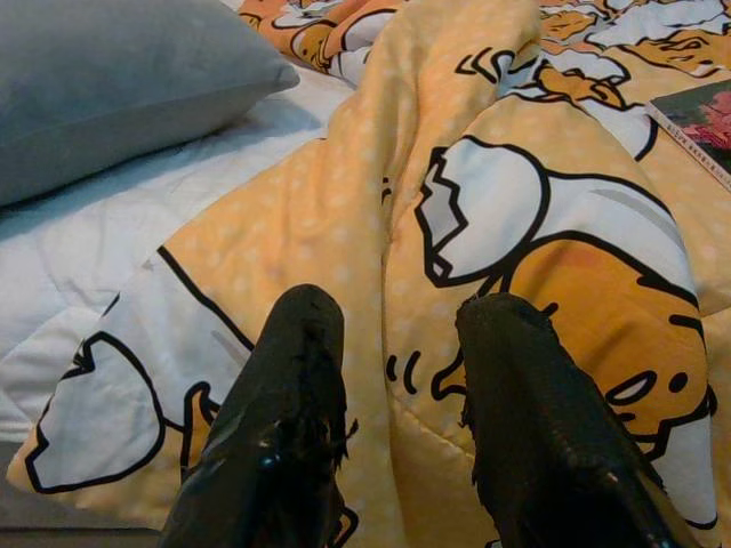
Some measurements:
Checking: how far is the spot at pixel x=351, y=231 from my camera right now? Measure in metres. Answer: ~0.307 m.
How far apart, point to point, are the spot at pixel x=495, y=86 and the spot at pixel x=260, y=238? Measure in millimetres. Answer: ~225 mm.
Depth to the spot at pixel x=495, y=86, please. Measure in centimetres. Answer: ~38.0 cm.
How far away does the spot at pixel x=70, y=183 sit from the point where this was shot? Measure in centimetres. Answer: ~44.7 cm.
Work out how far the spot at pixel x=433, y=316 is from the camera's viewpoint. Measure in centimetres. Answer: ~29.9 cm.
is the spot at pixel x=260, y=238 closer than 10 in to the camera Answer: No.
